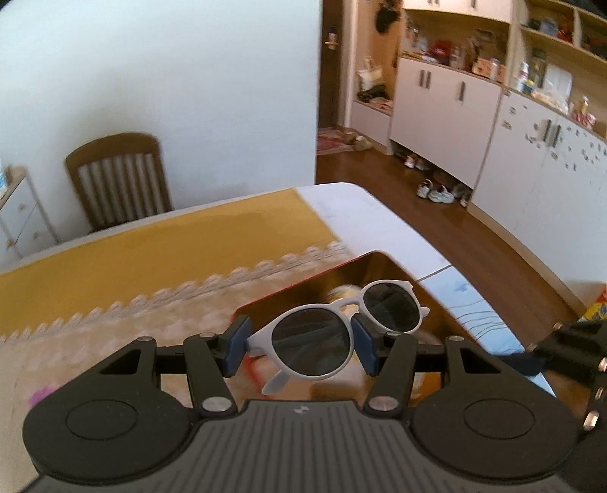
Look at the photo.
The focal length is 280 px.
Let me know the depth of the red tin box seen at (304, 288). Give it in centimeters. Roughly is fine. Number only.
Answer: 28
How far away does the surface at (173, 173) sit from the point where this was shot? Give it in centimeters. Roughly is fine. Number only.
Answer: 103
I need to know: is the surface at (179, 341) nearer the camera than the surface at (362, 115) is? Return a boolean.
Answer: True
